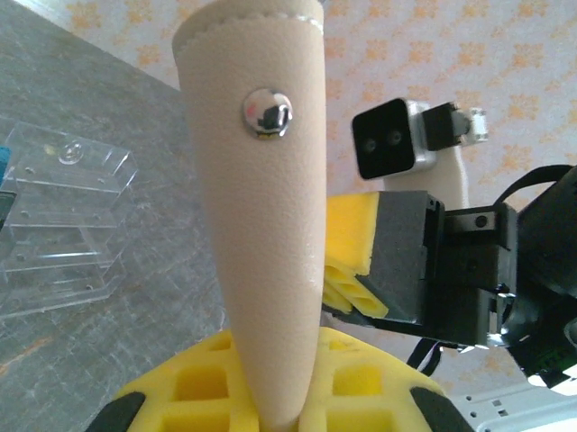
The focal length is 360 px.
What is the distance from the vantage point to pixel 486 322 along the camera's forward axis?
142mm

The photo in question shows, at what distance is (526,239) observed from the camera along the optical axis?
198mm

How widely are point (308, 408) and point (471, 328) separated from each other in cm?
11.2

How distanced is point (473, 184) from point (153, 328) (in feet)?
2.011

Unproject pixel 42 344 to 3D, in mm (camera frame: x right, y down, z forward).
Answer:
(-181, 96, 263)

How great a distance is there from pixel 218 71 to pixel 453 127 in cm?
17.0

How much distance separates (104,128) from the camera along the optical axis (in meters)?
0.502

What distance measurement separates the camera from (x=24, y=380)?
9.47 inches

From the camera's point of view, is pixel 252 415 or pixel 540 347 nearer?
pixel 252 415

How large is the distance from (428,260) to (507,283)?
32 mm

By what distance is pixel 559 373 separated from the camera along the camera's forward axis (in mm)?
220

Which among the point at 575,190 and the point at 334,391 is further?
the point at 575,190

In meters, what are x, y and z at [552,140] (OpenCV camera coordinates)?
(0.480, -0.136, 0.628)

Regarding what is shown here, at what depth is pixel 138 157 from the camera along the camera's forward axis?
52.7 cm

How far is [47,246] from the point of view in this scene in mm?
313

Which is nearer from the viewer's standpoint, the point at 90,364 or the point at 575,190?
the point at 575,190

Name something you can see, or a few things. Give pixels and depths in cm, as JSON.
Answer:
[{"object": "holder", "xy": [262, 234], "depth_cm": 5.6}]

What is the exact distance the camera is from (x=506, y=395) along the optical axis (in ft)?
1.244
